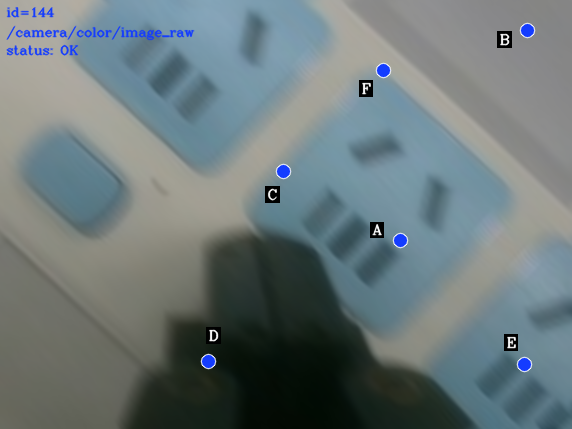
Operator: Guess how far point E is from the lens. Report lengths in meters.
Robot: 0.114
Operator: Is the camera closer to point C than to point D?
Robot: no
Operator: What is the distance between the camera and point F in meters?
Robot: 0.113
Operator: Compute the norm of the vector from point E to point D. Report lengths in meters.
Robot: 0.063
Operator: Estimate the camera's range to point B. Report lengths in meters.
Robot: 0.147
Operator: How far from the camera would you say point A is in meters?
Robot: 0.112
